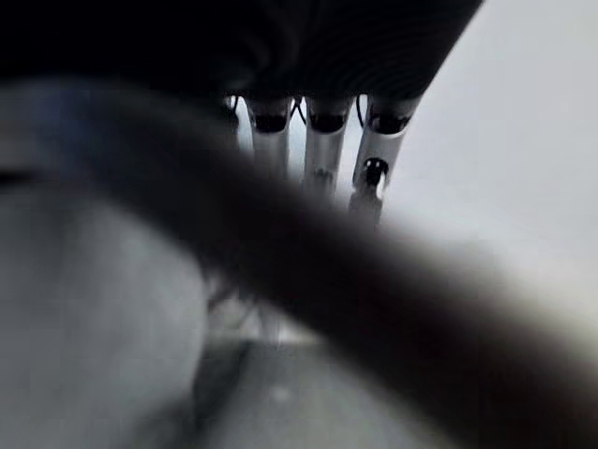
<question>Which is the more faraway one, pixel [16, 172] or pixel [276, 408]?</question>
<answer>pixel [276, 408]</answer>
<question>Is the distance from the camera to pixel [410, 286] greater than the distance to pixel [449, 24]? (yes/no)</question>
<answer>yes</answer>
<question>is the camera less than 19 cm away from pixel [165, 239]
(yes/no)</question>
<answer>yes</answer>
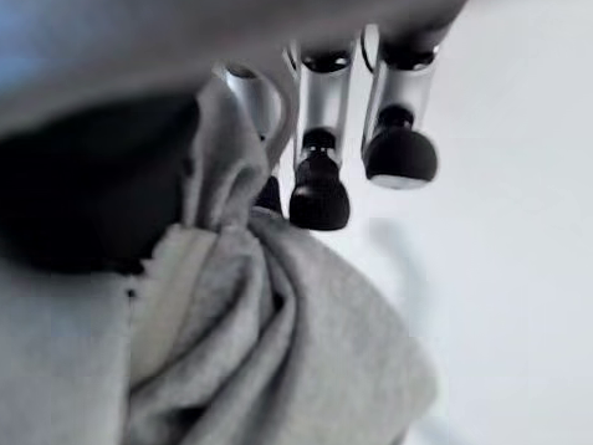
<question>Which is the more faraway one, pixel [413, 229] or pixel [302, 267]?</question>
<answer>pixel [413, 229]</answer>
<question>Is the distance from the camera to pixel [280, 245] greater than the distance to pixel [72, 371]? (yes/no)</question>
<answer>yes</answer>
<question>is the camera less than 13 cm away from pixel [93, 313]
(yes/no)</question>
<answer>yes</answer>
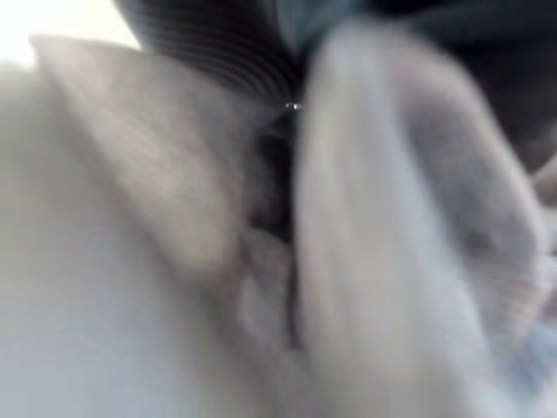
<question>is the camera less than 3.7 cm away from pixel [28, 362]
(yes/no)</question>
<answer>no</answer>
